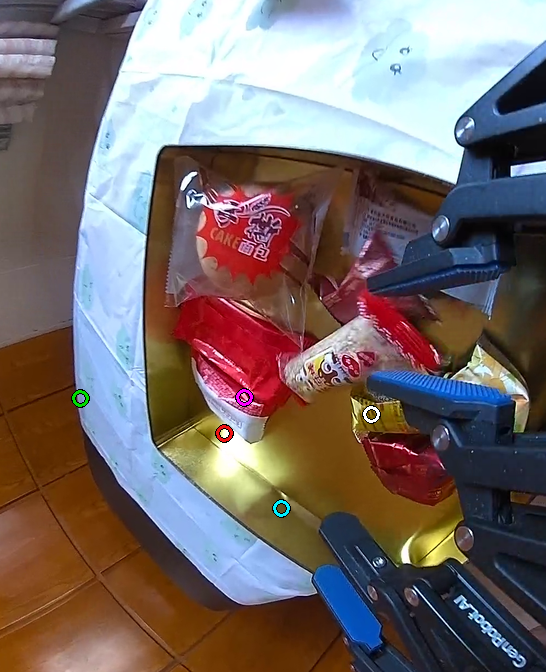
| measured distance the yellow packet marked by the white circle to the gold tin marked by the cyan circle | 160 mm. |
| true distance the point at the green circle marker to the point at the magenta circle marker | 538 mm. |
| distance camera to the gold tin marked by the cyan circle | 278 mm. |
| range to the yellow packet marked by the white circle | 175 mm. |
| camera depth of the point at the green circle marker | 620 mm. |
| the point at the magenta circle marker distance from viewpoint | 256 mm. |
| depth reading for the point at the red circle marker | 320 mm. |
